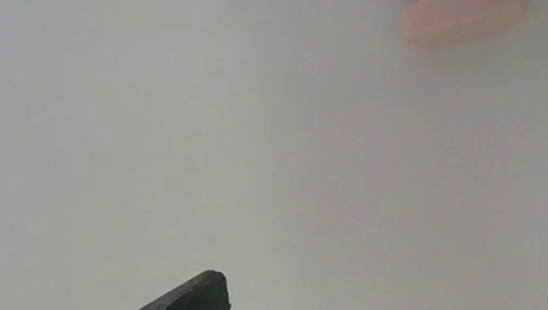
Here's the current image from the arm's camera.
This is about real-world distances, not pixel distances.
How far from the spot at pixel (476,299) is the spot at pixel (485,199)? A rough figure will do. Use a full sentence.
Measured in 3D, the distance from the spot at pixel (485,199) to the spot at pixel (476,299) is 0.05 meters.
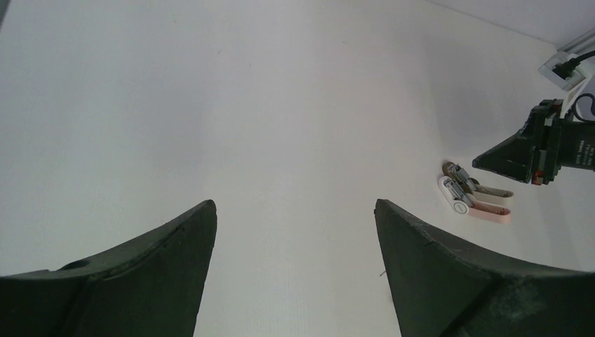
How far from the spot at pixel (74,175) is the spot at pixel (546,180)? A rough figure will do. Use a full sentence.
Measured in 3D, the distance from the spot at pixel (546,180) to the spot at pixel (74,175) is 0.55 meters.
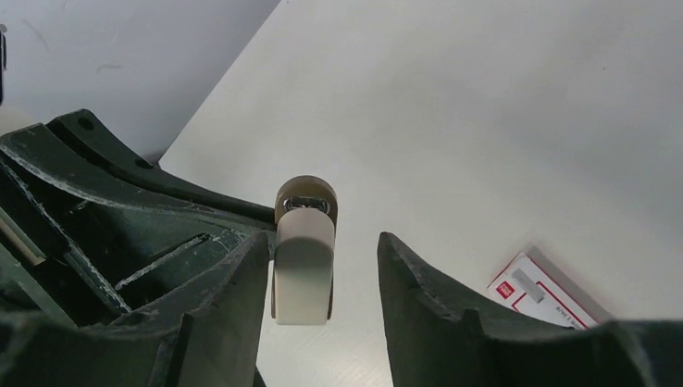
How far from the spot at pixel (218,184) is the spot at pixel (556,8)? A rough figure will do. Use a full sentence.
Measured in 3D, the distance from the spot at pixel (556,8) to the spot at pixel (218,184) is 0.43 meters.
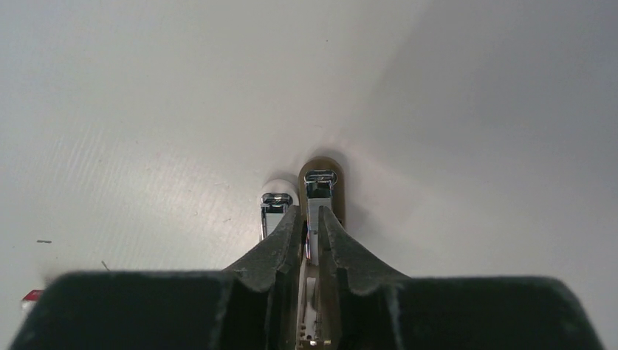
How far from the spot at pixel (558,24) is the spot at pixel (401,37)? A rough figure will do. Use a full sentence.
Measured in 3D, the distance from the spot at pixel (401,37) to the spot at pixel (558,24) is 0.08 meters.
